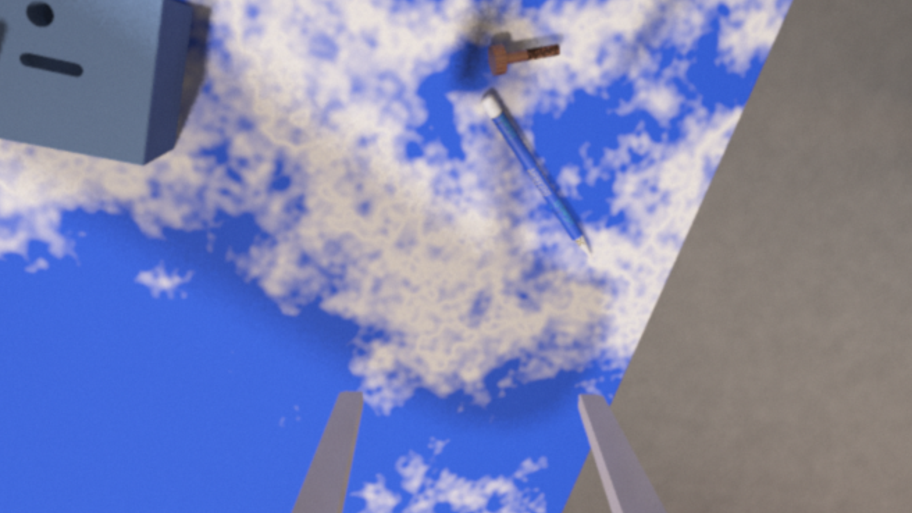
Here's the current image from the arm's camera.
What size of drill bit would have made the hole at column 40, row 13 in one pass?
About 0.009 metres
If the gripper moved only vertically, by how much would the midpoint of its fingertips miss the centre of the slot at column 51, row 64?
About 0.172 metres
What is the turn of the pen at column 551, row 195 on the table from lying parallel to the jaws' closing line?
About 54 deg
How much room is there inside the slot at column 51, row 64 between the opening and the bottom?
About 0.007 metres
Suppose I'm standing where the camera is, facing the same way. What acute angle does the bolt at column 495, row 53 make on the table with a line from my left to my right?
About 9 deg
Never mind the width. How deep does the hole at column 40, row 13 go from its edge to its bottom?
About 0.014 metres
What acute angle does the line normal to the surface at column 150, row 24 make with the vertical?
About 1 deg
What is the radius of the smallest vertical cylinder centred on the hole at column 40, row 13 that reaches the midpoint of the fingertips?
About 0.183 metres
